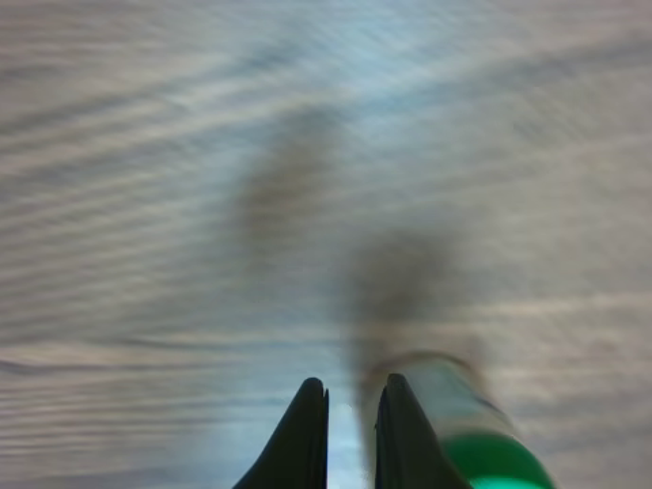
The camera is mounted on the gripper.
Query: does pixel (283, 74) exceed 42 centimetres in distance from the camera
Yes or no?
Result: no
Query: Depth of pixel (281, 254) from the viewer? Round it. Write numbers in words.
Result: twenty centimetres
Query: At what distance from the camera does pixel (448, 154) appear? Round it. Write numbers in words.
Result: nineteen centimetres
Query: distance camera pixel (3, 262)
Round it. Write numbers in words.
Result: twenty centimetres
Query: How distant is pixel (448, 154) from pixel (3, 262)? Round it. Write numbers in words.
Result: twenty centimetres
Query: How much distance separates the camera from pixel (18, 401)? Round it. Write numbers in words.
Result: twenty-one centimetres
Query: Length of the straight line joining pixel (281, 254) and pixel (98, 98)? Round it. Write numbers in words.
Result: ten centimetres
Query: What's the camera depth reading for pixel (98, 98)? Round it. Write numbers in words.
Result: eighteen centimetres
